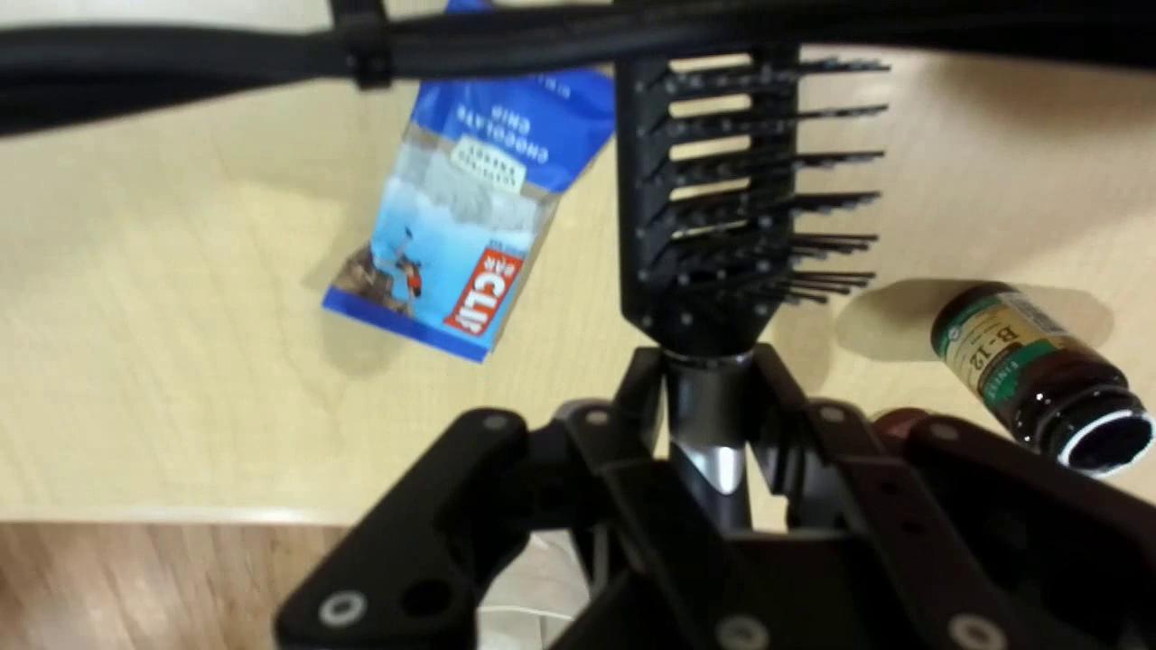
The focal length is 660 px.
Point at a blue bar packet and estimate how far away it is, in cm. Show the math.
Pixel: (479, 216)
Opposite edges: (395, 159), (548, 228)
Span in pixels = √((548 − 395)² + (228 − 159)²) = 168 px
True span ≈ 6.6 cm
Depth = focal length × true span ÷ span in pixels = 660 × 6.6 ÷ 168 = 25.9 cm
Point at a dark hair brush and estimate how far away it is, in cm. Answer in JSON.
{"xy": [700, 316], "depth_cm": 14.5}
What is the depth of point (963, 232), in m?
0.299
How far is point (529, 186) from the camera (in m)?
0.262
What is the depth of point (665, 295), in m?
0.142
